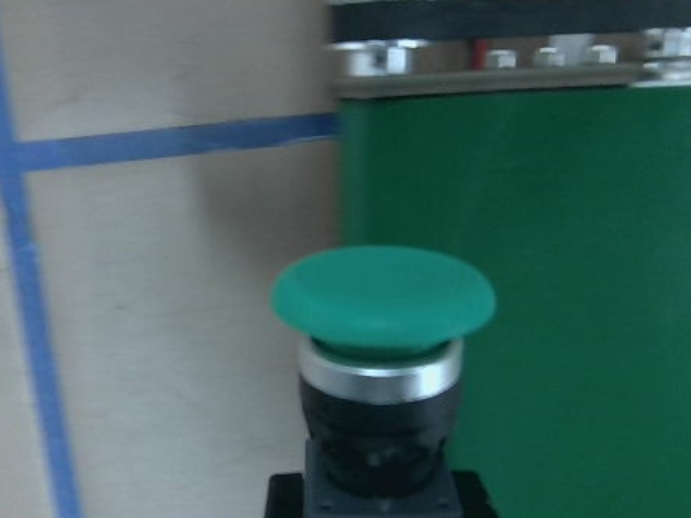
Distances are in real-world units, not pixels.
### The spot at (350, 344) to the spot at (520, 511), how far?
5 inches

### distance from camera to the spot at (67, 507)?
11 inches

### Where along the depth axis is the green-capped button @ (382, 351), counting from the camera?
5 inches

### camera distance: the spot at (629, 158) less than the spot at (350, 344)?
no

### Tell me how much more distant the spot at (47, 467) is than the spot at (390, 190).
3 inches

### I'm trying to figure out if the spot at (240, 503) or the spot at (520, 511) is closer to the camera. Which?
the spot at (520, 511)

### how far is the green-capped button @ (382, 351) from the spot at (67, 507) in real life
8 inches

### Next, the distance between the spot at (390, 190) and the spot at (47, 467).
7 inches

